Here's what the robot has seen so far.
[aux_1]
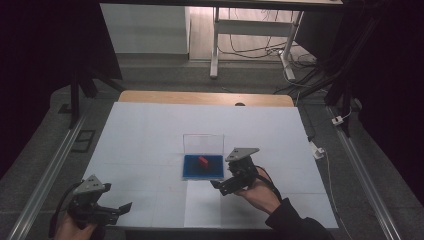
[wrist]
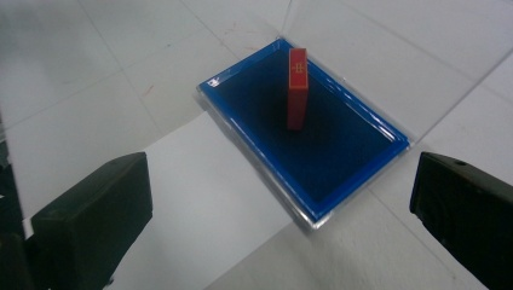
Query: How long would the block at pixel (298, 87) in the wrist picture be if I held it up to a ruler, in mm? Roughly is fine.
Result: 51
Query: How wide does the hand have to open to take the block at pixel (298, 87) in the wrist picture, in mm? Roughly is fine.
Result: 10
